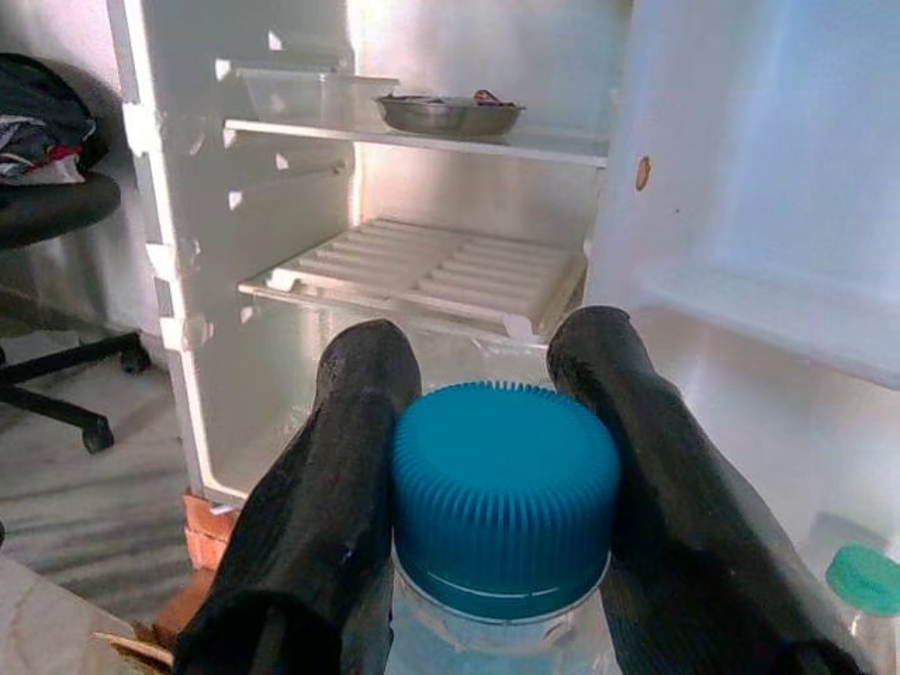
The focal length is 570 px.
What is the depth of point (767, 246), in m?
0.28
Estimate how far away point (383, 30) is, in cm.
72.7
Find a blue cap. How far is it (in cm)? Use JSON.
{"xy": [504, 467], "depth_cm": 6.6}
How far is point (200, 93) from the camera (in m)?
0.53
